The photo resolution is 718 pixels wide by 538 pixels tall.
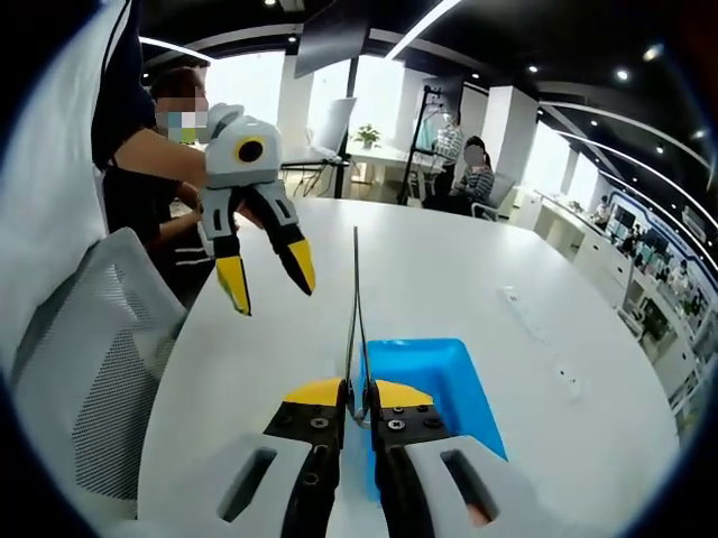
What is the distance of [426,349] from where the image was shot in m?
0.252

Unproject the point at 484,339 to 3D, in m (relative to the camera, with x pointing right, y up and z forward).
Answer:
(0.195, -0.103, 0.329)

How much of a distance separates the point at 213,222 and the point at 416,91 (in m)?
4.504

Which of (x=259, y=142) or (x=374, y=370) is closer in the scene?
(x=259, y=142)

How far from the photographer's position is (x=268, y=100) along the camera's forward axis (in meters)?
3.124

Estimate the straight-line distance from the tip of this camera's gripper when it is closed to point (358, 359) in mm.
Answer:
160

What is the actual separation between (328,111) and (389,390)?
1056 mm

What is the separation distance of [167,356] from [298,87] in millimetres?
4523

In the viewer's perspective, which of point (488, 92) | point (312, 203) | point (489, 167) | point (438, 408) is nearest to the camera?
point (438, 408)

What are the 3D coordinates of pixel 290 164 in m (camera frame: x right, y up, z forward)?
(-0.239, 0.373, 0.719)

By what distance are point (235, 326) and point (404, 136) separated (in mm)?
4278

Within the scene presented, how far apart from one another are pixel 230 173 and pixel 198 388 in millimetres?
232

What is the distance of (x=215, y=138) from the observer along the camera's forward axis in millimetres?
156

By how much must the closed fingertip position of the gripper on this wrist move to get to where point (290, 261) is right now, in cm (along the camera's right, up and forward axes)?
(-6.7, 7.3, 8.0)

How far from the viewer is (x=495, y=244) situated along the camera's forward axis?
0.656m

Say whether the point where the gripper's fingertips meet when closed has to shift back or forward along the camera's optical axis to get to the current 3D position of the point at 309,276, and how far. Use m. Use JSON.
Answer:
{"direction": "forward", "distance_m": 0.077}

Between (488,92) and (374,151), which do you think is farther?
(488,92)

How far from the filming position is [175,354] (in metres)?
0.222

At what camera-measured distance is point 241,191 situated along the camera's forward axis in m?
0.204

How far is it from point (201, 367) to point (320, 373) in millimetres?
147

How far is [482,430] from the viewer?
0.173 m

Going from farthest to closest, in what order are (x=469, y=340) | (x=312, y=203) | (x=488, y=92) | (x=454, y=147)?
(x=488, y=92) → (x=454, y=147) → (x=312, y=203) → (x=469, y=340)

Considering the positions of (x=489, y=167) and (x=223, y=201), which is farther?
(x=489, y=167)

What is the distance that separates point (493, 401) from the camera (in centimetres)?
23.7

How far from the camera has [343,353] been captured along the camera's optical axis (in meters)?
0.281

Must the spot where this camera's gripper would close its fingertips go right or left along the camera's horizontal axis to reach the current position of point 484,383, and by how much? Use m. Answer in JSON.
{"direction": "right", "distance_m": 0.160}

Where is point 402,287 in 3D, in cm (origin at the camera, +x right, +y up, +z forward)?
(7.3, -2.3, 41.0)
